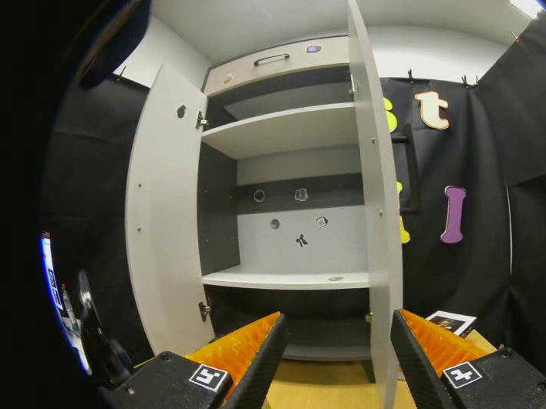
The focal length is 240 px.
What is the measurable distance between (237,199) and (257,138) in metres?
0.351

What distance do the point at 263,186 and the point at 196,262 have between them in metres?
0.448

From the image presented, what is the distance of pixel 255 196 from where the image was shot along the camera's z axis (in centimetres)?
99.0

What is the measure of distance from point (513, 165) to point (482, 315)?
829mm

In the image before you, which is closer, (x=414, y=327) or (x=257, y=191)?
(x=414, y=327)

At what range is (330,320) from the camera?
27.09 inches

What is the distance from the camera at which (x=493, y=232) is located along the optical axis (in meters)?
0.657

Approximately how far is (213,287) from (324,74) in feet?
2.878

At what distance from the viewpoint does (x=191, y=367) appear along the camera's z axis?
0.069 m

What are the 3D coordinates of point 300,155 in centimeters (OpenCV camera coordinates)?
(10.2, -22.3, 92.1)

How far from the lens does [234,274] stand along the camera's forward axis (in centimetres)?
75.4

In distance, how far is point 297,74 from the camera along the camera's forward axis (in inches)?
23.86

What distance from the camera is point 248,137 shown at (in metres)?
0.759

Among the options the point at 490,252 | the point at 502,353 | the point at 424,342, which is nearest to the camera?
the point at 502,353

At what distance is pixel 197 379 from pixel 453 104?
4.355ft

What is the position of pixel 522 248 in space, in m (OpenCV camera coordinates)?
(1.027, 0.165, 0.515)

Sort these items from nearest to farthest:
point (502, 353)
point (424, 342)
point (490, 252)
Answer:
point (502, 353)
point (424, 342)
point (490, 252)

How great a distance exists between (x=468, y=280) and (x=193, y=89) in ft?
4.564

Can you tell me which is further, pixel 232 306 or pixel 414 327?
pixel 232 306

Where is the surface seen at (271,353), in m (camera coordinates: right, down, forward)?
(-0.007, 0.089, 0.102)

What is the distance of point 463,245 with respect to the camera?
0.720m

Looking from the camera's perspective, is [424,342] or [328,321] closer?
[424,342]

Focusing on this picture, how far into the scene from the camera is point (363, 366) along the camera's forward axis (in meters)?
0.435
